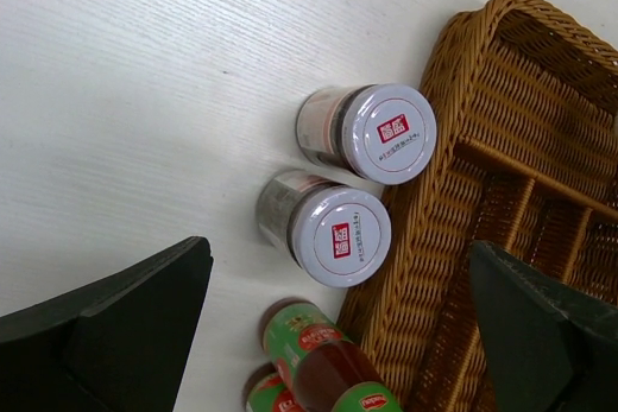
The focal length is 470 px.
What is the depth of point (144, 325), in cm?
10.6
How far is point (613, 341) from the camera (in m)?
0.068
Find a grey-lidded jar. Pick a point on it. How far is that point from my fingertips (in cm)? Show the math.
Where the fingertips would meet: at (336, 250), depth ≈ 14.9 cm
Grey-lidded jar: at (374, 131), depth ≈ 27.4 cm
Forward = object depth - fingertip depth = 27.4 - 14.9 = 12.5 cm
Right of the fingertips ≈ 1.8 cm
Down from the fingertips ≈ -5.6 cm
Straight-line distance = √(forward² + right² + down²) = √(12.5² + 1.8² + (-5.6)²) = 13.8 cm
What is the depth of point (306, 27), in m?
0.341
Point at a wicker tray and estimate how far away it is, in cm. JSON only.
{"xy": [530, 175], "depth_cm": 38.4}
